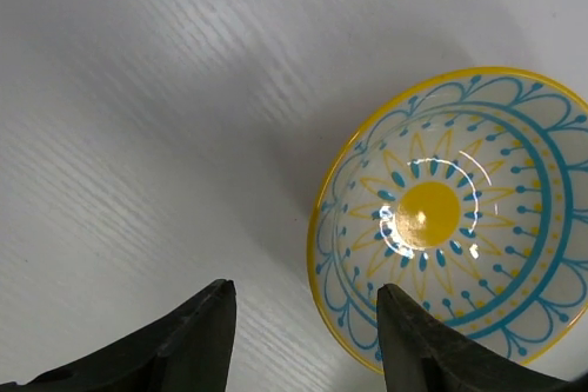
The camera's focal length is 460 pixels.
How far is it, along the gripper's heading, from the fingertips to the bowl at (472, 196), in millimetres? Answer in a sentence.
Only counting the approach direction, the bowl at (472, 196) is forward of the fingertip plane by 66 millimetres.
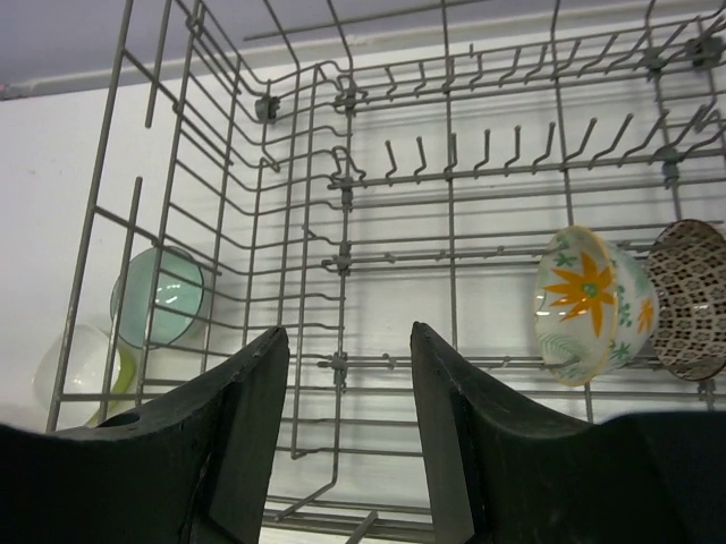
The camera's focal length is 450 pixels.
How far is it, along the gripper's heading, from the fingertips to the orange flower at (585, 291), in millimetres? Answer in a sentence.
Only counting the approach direction, the orange flower at (585, 291) is forward of the fingertip plane by 151 millimetres.
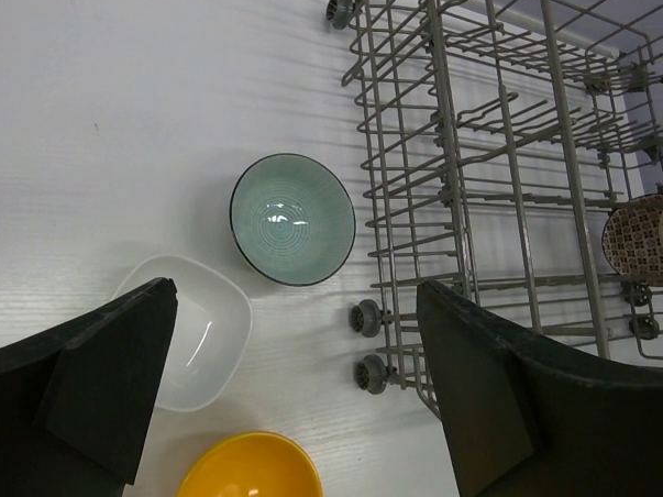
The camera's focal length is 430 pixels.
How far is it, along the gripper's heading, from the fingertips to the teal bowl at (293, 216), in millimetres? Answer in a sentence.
Only counting the approach direction, the teal bowl at (293, 216) is forward of the fingertip plane by 179 millimetres.
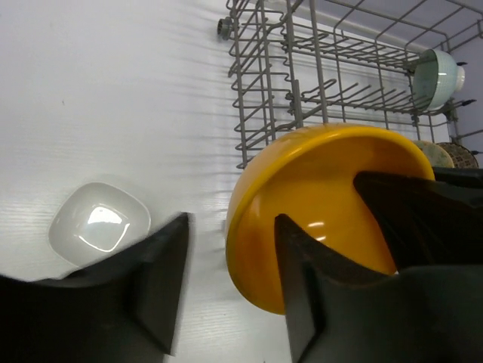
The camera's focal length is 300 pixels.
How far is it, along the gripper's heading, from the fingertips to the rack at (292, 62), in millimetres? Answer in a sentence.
Only counting the approach direction, the rack at (292, 62) is forward of the fingertip plane by 405 millimetres.
